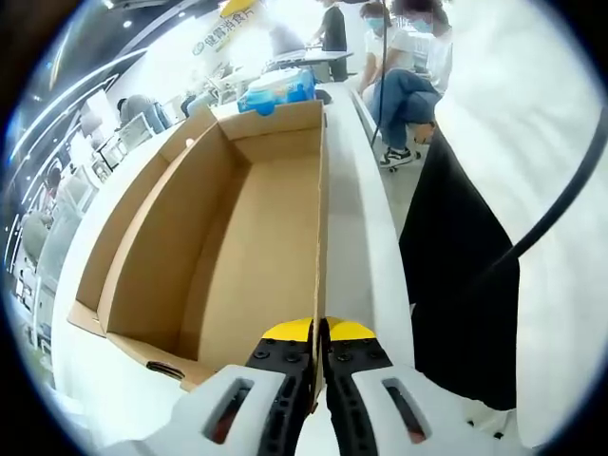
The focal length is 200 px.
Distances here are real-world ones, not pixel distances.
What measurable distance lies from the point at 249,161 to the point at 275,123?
0.269 ft

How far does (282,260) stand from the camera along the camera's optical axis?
0.195m

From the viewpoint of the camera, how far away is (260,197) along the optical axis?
25.1cm

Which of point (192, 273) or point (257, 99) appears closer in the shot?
point (192, 273)

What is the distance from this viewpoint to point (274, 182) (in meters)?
0.263

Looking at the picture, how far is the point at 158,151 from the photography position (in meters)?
0.265

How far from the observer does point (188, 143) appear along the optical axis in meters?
0.265

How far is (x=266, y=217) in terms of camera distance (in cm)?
23.0

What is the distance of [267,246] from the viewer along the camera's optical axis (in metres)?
0.207

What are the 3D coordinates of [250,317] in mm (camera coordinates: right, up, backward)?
(-58, -77, -165)

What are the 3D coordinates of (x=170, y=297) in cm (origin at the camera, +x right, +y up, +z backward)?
(-14.0, -6.3, -15.3)

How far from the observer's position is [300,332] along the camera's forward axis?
0.085 meters

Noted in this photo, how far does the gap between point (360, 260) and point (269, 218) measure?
0.112 metres

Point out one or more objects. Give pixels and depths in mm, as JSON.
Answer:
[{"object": "open brown cardboard shoe box", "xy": [237, 218], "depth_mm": 236}]

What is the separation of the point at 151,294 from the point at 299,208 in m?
0.183

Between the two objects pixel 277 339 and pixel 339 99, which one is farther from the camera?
pixel 339 99

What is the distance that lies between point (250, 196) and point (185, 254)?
0.114 m

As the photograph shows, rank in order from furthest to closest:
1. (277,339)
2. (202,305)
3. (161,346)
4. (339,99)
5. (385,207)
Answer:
(339,99) → (385,207) → (202,305) → (161,346) → (277,339)
